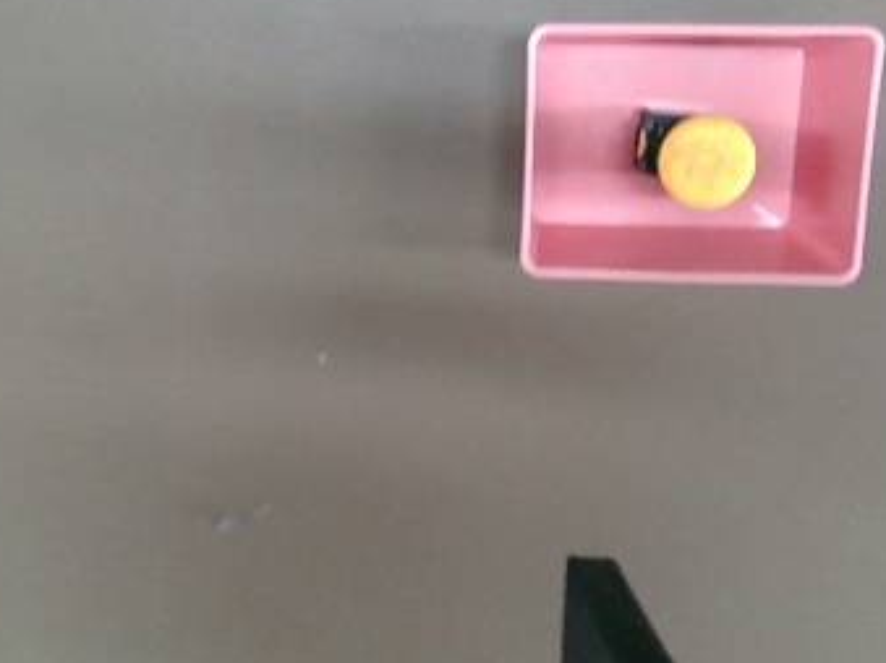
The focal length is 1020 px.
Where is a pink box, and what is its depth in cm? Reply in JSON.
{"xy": [602, 223], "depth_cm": 50.6}
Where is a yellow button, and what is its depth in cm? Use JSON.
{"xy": [706, 160], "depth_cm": 40.9}
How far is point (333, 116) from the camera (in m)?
0.51
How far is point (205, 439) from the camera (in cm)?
55.3
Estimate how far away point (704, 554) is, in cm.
53.8
